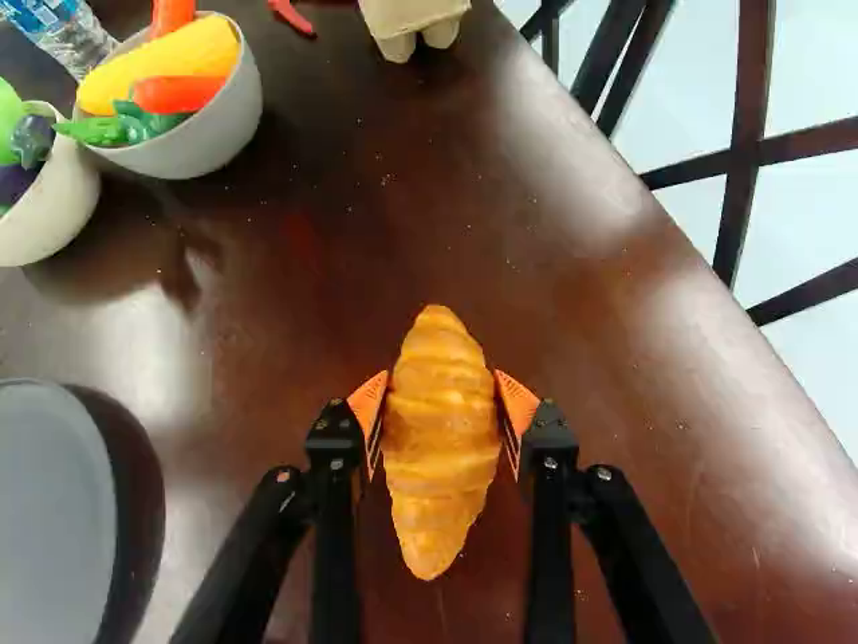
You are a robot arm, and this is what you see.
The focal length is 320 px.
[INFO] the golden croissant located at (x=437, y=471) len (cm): 13
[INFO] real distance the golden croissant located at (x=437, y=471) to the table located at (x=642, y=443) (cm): 13
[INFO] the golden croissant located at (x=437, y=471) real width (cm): 6
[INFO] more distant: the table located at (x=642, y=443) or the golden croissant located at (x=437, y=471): table
